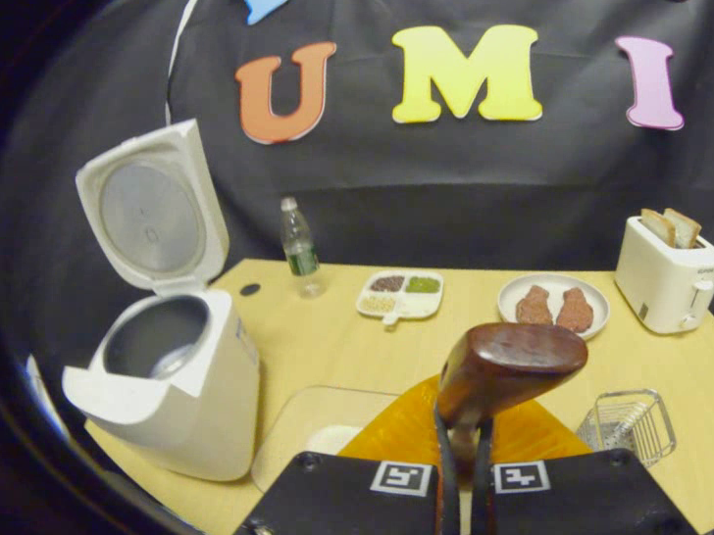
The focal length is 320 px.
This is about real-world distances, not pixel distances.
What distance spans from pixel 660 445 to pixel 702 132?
0.869 metres

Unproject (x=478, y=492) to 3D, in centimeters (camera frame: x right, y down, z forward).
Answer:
(2.5, 6.8, 5.9)

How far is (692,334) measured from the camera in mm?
289

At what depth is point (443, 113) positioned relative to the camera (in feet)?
2.108

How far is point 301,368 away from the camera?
483 millimetres

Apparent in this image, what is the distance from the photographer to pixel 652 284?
33.8cm

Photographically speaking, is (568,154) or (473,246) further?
(473,246)

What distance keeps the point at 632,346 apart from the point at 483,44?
0.802 meters

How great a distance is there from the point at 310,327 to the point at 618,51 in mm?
1016

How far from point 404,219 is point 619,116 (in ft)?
2.063

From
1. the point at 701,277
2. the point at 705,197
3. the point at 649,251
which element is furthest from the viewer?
the point at 705,197

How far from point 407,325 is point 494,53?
0.721 metres

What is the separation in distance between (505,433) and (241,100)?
98.3 centimetres

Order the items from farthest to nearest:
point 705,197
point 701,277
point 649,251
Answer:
point 705,197 → point 649,251 → point 701,277

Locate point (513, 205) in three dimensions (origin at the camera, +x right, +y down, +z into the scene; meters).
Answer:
(0.364, -0.169, 0.669)

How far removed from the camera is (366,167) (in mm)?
757

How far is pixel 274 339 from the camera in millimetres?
565

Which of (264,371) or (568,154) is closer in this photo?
(264,371)

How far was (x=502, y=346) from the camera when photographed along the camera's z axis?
6.3 cm

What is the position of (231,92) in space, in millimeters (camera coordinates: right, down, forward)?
(-421, -551, 745)

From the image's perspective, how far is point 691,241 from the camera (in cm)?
29.7

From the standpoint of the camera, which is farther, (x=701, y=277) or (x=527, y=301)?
(x=527, y=301)

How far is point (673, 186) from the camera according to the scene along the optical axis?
470 mm
